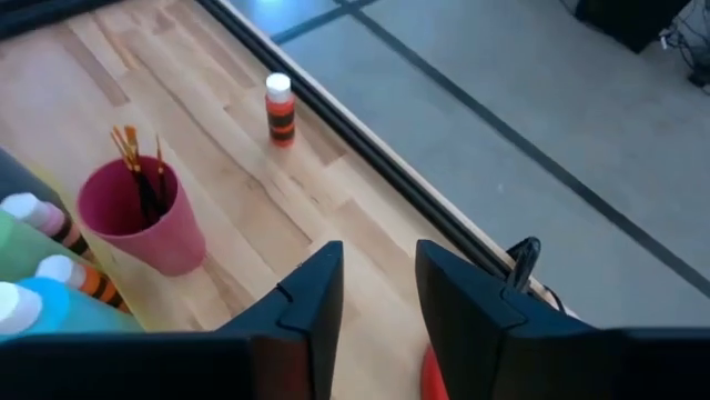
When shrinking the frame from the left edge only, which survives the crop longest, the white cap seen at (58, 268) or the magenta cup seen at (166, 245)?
the magenta cup
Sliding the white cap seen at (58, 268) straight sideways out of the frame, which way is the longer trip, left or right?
right
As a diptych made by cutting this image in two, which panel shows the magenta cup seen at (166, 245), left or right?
left
